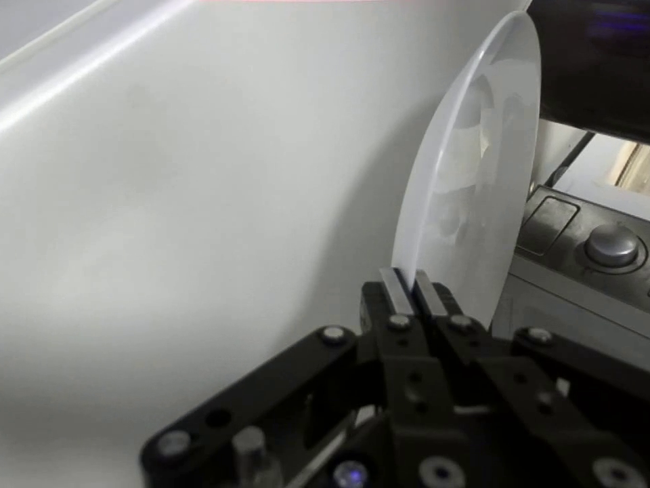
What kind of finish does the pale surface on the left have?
Smooth and plain, with soft shading
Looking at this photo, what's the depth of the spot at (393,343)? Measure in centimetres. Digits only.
11.6
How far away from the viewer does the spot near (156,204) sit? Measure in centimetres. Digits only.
16.0
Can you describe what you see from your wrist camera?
Your black gripper is holding the edge of a white plate, which is tilted up on its side. A large, smooth, pale surface fills the left of the view. On the right there is a silvery panel with a round knob, with something dark and glossy above it.
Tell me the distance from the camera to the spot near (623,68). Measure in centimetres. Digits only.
25.7
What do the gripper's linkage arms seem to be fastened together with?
They seem to be held together with metal screws or pins.
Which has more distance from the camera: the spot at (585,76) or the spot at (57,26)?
spot at (585,76)
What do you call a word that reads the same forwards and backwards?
A word that reads the same in both directions is called a palindrome.
